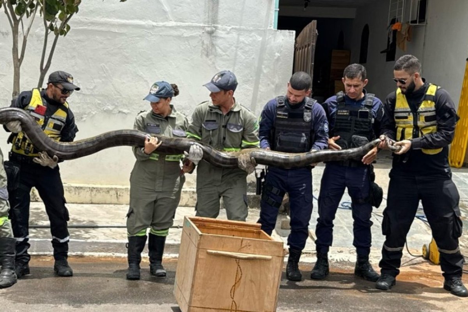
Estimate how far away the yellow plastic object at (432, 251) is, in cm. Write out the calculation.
Endpoints: (430, 240), (439, 264)
True span ≈ 30.9 cm
Span in the image = √((439 - 430)² + (264 - 240)²) = 26 px
Focal length ≈ 630 px
Distance from the camera = focal length · true span / span in the image = 630 · 30.9 / 26 = 748.7 cm
